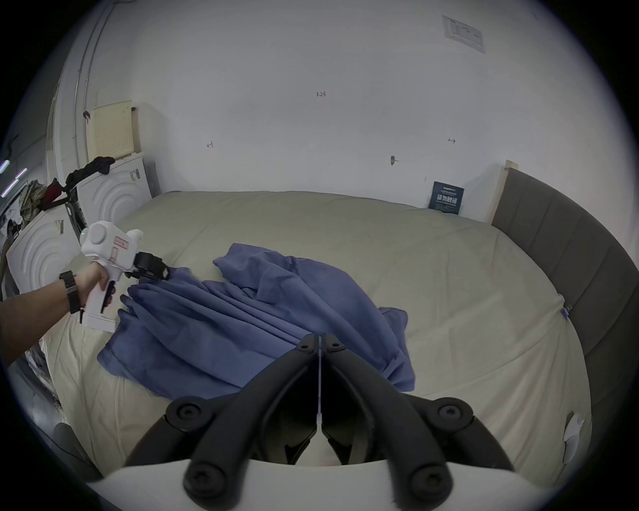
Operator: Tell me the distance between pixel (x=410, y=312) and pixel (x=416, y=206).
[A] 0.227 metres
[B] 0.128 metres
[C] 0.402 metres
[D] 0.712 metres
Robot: D
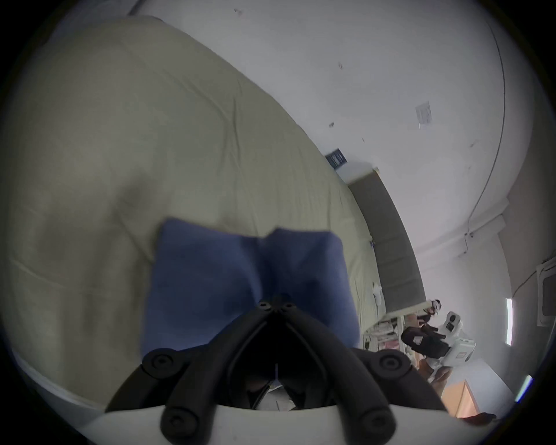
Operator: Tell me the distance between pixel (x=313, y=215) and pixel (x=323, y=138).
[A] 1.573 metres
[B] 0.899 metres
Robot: B
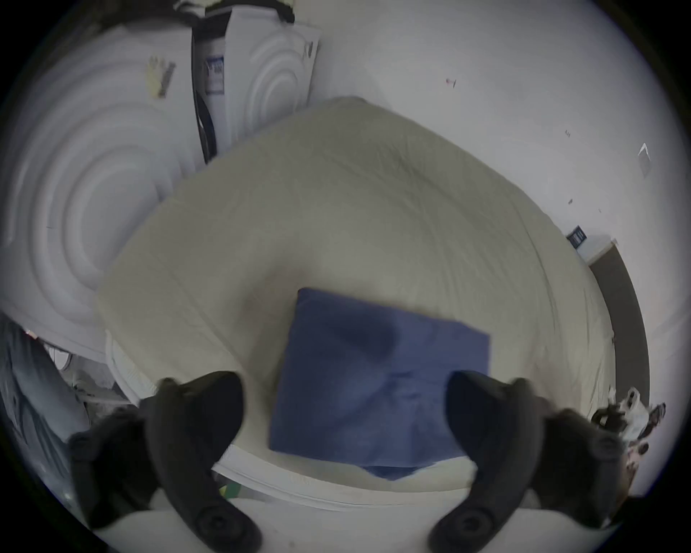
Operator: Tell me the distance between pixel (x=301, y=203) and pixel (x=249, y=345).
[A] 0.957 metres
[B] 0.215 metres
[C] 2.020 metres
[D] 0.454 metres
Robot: B
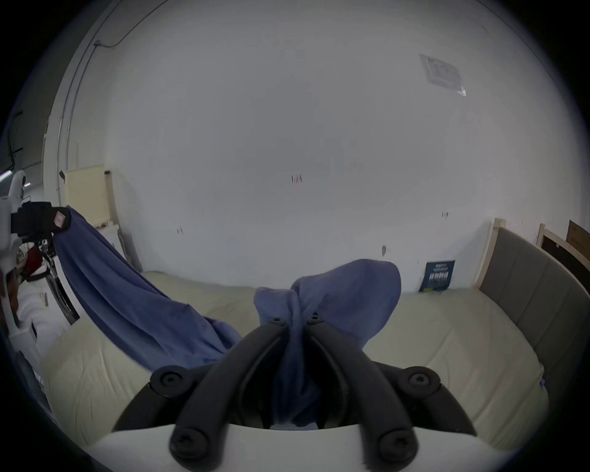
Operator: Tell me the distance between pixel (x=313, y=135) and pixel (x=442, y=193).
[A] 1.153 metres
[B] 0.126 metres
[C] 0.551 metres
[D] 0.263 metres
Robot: C
